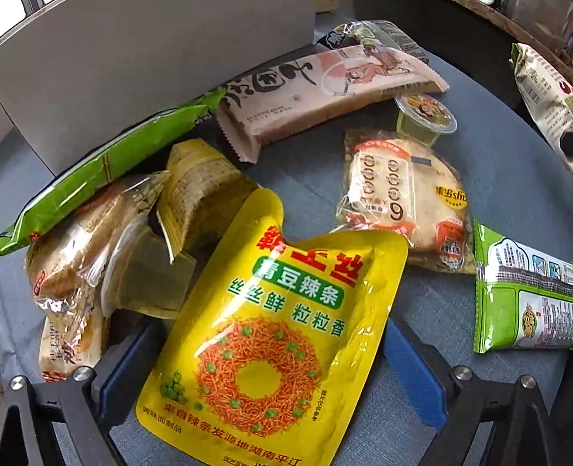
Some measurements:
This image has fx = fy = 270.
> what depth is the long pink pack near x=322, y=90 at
~15.7 cm
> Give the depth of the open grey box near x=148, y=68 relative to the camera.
~13.4 cm
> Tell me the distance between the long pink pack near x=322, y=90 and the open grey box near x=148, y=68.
~11.6 cm
